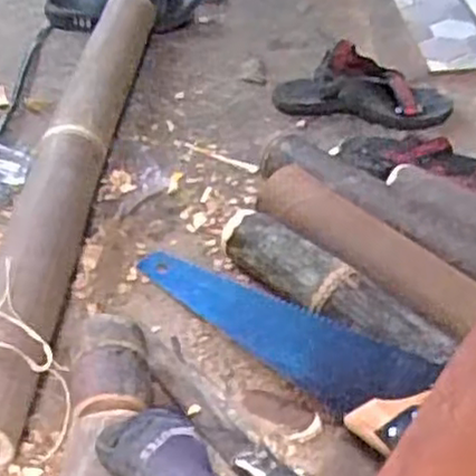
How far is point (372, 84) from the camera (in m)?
1.117
